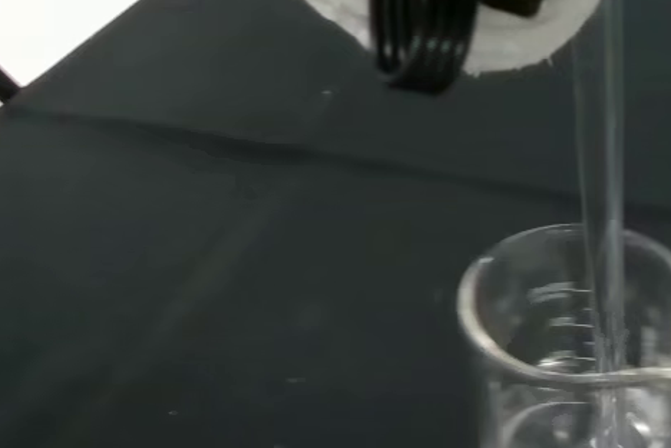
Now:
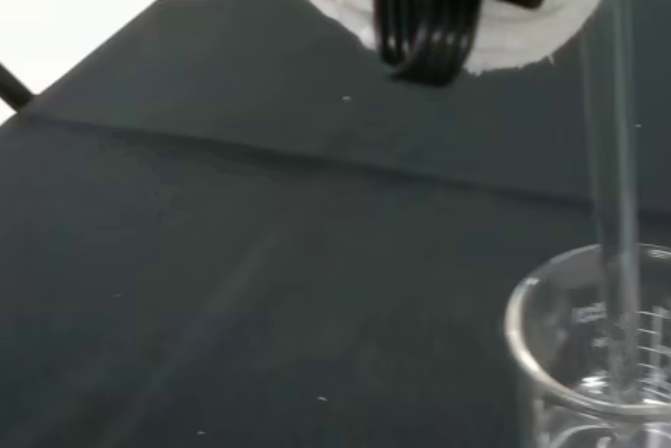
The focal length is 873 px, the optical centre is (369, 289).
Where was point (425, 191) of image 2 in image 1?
[401, 183]
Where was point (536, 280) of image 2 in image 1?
[490, 259]
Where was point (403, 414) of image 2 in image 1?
[371, 396]
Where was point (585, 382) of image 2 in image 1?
[544, 362]
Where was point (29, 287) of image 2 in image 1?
[9, 273]
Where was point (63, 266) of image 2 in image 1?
[44, 253]
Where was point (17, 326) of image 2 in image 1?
out of view
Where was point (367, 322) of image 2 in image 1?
[340, 308]
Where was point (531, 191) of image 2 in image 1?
[504, 183]
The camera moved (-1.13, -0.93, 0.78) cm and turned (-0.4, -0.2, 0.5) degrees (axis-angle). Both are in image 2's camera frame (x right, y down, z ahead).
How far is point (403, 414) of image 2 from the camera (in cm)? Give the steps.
Same point in image 1: (371, 396)
Lens distortion: small
Corrected for the turn = (371, 396) rotated by (0.4, 0.2, -0.5) degrees = (375, 390)
Disparity in x = 375 - 403 = -28 px
Pixels from centre = 375 - 369 = 6 px
Depth = (focal length * move right - pixels from centre * move ahead) / disparity = (873 * (-1.13) - 6 * 0.78) / (-28) = (-986.49 - 4.68) / (-28) = -991.17 / (-28) = 35.4 cm
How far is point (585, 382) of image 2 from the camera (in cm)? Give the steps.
Same point in image 1: (544, 362)
Lens distortion: small
Corrected for the turn = (544, 362) rotated by (0.4, 0.2, -0.5) degrees = (548, 354)
Disparity in x = 548 - 585 = -37 px
Pixels from centre = 548 - 369 = 179 px
Depth = (focal length * move right - pixels from centre * move ahead) / disparity = (873 * (-1.13) - 179 * 0.78) / (-37) = (-986.49 - 139.62) / (-37) = -1126.11 / (-37) = 30.4 cm
